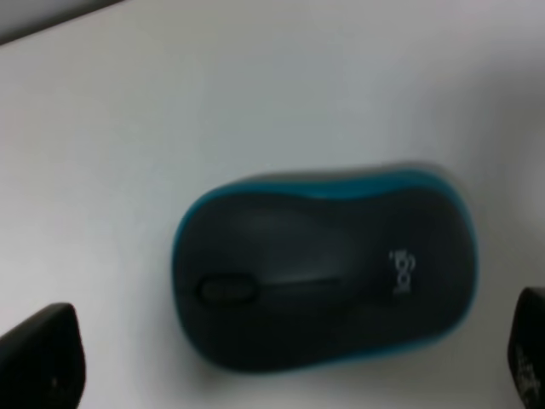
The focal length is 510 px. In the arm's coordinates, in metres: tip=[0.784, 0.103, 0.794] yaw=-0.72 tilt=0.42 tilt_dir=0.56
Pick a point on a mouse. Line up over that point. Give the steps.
Mouse: pixel (303, 273)
Spot straight below the gripper: (268, 297)
Offset right in the picture ≈ 0.012 m
Offset up in the picture ≈ 0.008 m
Picture right, in the arm's axes = (cos(yaw), sin(yaw)) = (cos(-0.72), sin(-0.72)) = (0.752, -0.659)
Picture up, in the arm's axes = (-sin(yaw), cos(yaw)) = (0.659, 0.752)
Move = offset right × picture right + offset up × picture up = 0.012 × (0.752, -0.659) + 0.008 × (0.659, 0.752) = (0.014, -0.002) m
Target = tip + move = (0.784, 0.103) + (0.014, -0.002) = (0.798, 0.101) m
Length of the move = √(0.014² + (-0.002)²) = 0.014 m
Lined up to begin with (within 0.02 m)? 0.014 < 0.02, so yes
